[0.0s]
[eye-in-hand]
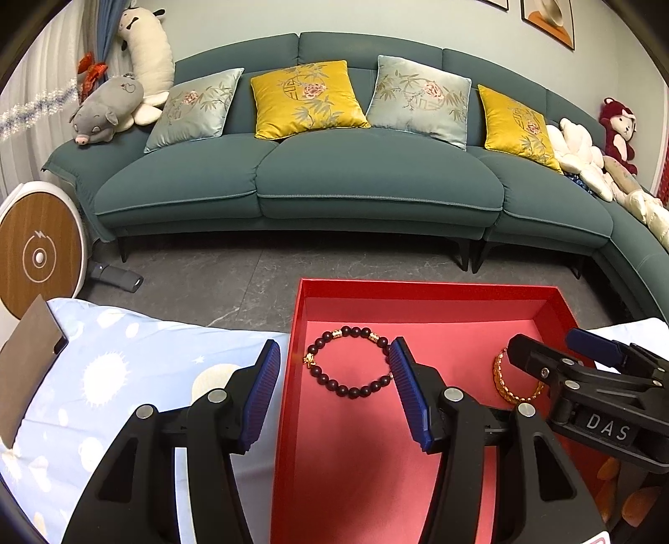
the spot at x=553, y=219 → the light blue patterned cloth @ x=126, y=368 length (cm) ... 102.9
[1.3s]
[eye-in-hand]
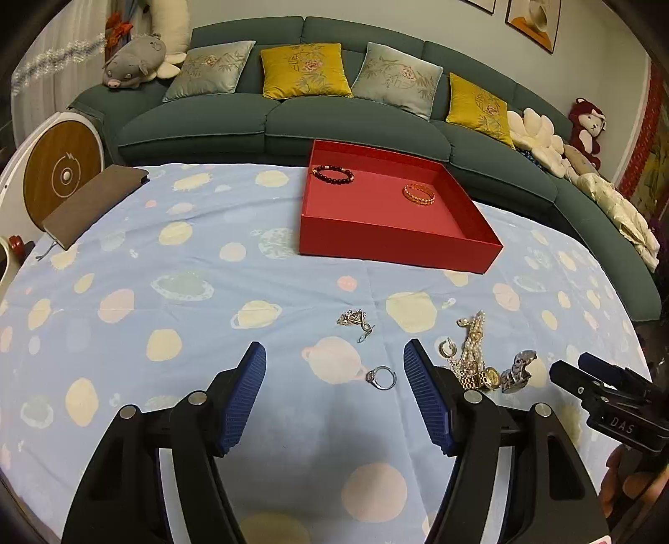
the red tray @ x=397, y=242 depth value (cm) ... 26.1
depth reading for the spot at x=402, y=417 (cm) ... 17.4
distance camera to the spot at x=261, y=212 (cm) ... 31.3
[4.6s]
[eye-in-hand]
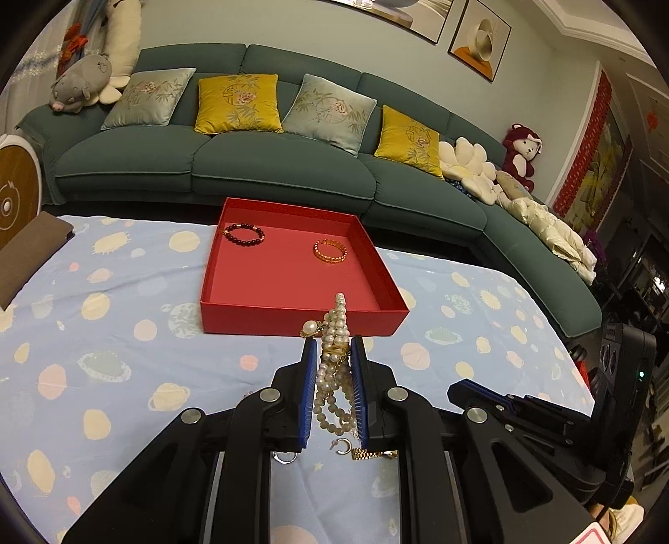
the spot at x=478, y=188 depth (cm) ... 128.2
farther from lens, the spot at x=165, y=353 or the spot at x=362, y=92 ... spot at x=362, y=92
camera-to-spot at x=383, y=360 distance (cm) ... 30.4
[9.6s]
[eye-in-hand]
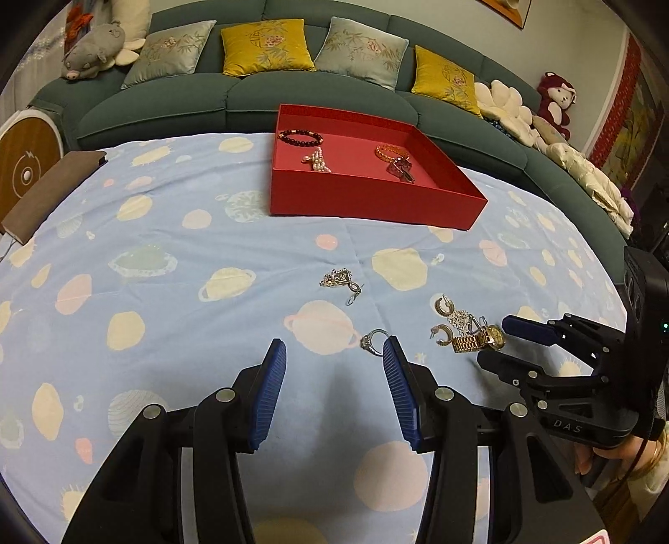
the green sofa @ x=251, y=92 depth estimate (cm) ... 67.1
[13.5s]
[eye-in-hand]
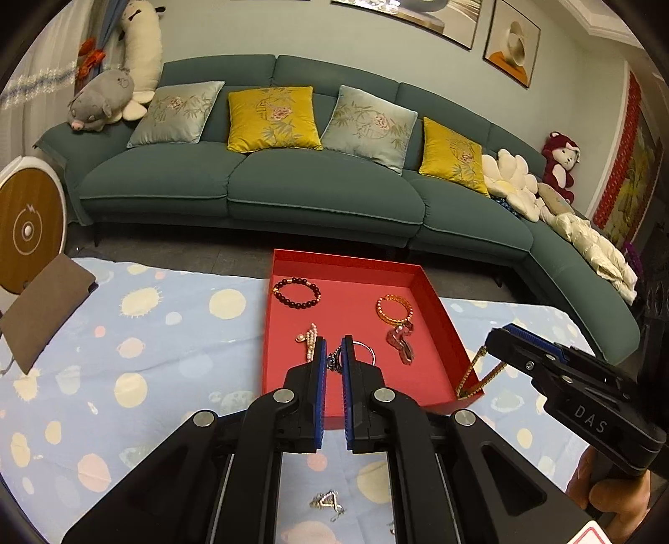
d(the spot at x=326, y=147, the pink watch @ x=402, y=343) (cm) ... 105.9
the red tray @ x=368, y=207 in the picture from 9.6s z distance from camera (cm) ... 24.4
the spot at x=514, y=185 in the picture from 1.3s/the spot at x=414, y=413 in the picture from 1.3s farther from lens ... spot at x=514, y=185 in the picture from 1.3s
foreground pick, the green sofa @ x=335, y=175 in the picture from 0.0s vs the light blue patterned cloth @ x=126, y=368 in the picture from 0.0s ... light blue patterned cloth
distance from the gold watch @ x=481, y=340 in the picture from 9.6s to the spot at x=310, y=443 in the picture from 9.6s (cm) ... 15.5
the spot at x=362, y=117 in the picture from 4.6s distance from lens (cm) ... 115.2
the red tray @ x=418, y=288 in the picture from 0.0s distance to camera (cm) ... 19.3
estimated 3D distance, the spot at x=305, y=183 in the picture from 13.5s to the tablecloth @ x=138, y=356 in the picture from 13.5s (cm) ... 72.3
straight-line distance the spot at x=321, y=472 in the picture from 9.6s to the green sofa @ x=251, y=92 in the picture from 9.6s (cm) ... 97.0
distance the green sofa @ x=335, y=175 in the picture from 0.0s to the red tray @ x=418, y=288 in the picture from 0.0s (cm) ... 49.7
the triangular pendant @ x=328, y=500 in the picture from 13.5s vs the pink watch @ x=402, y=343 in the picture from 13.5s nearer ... triangular pendant
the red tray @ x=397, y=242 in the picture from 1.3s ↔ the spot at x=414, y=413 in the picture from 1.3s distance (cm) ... 16.6
